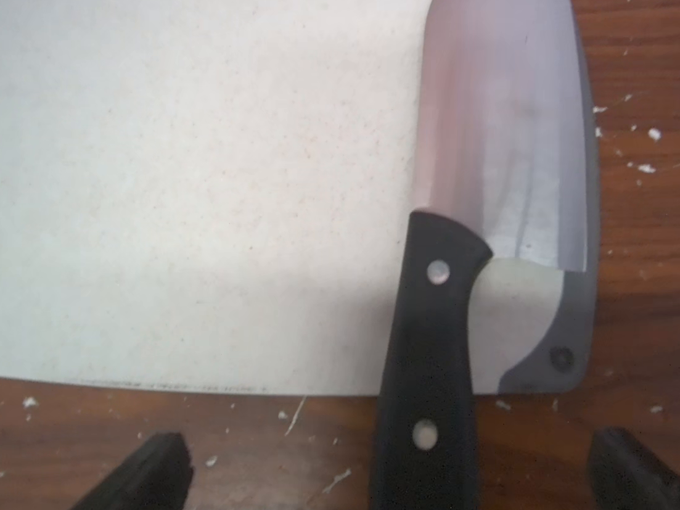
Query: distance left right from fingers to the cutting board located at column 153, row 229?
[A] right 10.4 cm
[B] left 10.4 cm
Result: B
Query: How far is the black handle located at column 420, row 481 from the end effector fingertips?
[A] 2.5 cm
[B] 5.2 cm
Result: B
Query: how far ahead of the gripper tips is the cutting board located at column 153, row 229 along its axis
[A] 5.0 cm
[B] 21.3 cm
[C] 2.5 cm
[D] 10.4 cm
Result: D
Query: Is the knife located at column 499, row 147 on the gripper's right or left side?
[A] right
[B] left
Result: A
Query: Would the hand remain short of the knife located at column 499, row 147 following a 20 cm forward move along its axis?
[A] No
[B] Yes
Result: A
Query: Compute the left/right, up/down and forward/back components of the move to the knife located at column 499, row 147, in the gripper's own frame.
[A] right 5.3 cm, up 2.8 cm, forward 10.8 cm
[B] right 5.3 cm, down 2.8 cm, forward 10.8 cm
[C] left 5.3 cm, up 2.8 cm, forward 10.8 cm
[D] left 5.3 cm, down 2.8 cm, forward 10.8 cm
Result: A
